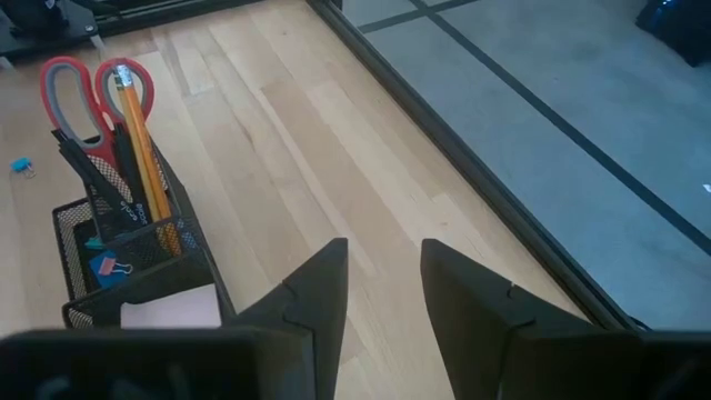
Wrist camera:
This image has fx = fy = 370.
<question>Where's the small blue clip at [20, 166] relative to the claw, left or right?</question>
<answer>left</answer>
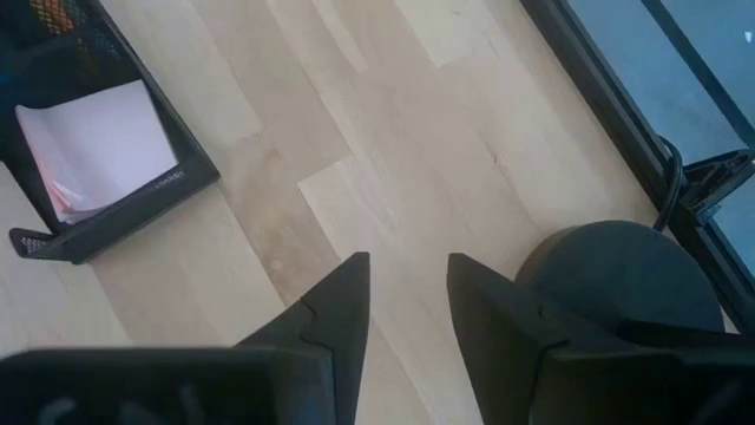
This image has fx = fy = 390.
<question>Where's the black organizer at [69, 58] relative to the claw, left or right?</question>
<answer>left</answer>
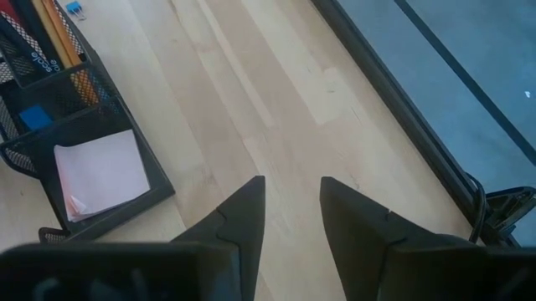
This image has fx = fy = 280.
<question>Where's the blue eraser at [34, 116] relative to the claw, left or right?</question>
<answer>left</answer>
